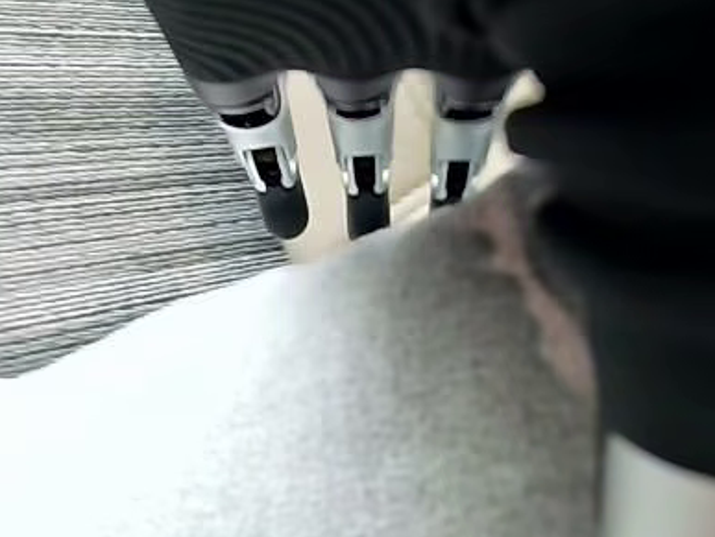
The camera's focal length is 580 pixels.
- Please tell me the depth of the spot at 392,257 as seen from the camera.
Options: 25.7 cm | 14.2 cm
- 14.2 cm
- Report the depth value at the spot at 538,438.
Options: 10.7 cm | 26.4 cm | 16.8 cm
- 10.7 cm
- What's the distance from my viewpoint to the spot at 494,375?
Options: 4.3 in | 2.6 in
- 4.3 in
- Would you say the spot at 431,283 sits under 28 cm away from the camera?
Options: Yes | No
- Yes
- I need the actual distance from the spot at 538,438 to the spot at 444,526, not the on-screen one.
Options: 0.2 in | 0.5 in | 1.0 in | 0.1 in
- 1.0 in
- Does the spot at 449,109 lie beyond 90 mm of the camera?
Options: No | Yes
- Yes
